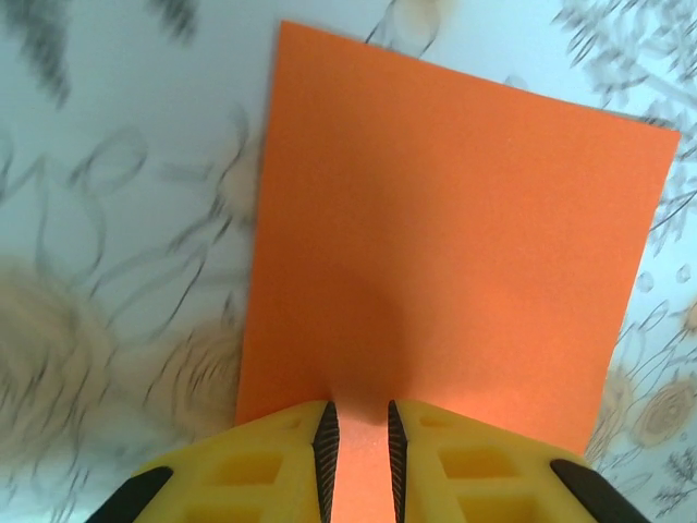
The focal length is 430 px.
Input: Tell me the distance between the camera and the surface at column 321, row 352. (in centimetres)
Output: Approx. 8.7 cm.
Input: Which is at less depth: the surface at column 295, row 44 or the surface at column 667, row 306?
Output: The surface at column 295, row 44.
Input: What depth does the camera see the surface at column 584, row 204 at (centimetres)?
Output: Approx. 9.7 cm.
Input: how far away is the surface at column 626, row 258 from the camera in this shot
(in centimetres)
Output: Approx. 10.8 cm.
Input: What distance separates the surface at column 375, row 201 from the camera (centimetres)?
Output: Approx. 8.0 cm.
Input: Along the viewing direction, how far away is the surface at column 532, row 206 (centimetres)?
Output: Approx. 9.3 cm.
